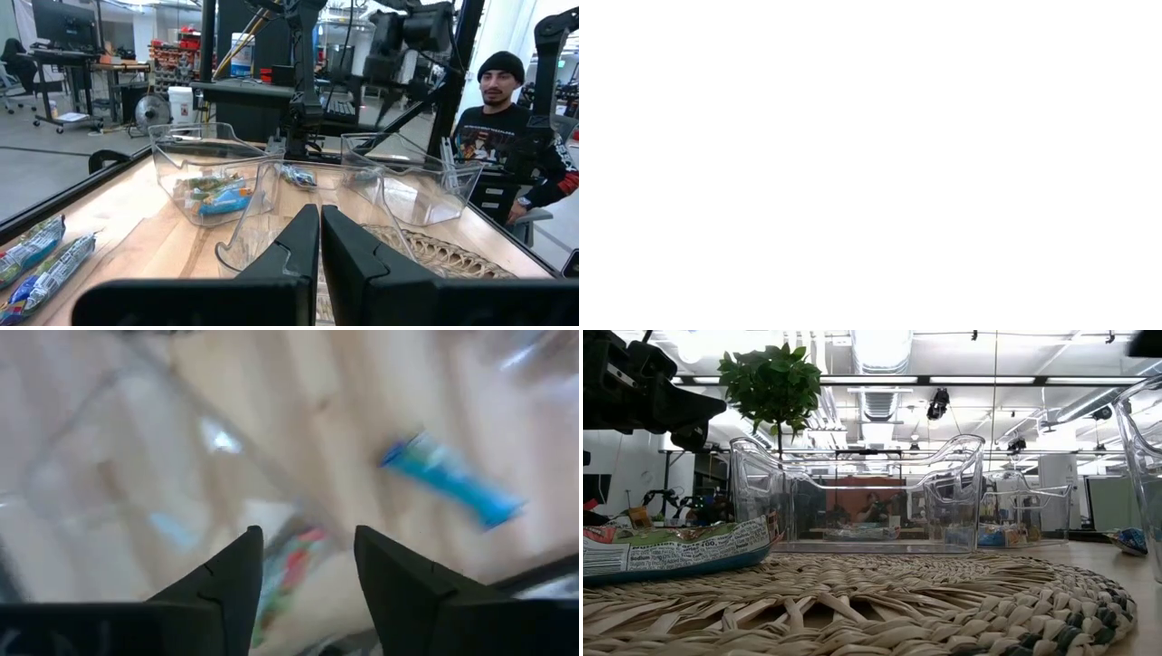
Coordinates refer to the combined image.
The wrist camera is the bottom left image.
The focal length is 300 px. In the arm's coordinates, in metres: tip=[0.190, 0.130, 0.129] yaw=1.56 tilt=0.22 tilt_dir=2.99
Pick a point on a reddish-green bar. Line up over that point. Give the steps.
Reddish-green bar: pixel (290, 567)
Going straight down, the gripper lands at: (296, 489)
Offset right in the picture ≈ -0.004 m
Offset up in the picture ≈ -0.069 m
Picture right, in the arm's axes = (cos(yaw), sin(yaw)) = (cos(1.56), sin(1.56)) = (0.011, 1.000)
Picture up, in the arm's axes = (-sin(yaw), cos(yaw)) = (-1.000, 0.011)
Move = offset right · picture right + offset up · picture up = -0.004 · (0.011, 1.000) + (-0.069) · (-1.000, 0.011) = (0.069, -0.005) m
New position = tip + move = (0.190, 0.130) + (0.069, -0.005) = (0.259, 0.125) m
Length of the move = √(0.069² + (-0.005)²) = 0.069 m
Lined up already (within 0.02 m)? 0.069 ≥ 0.02, so no
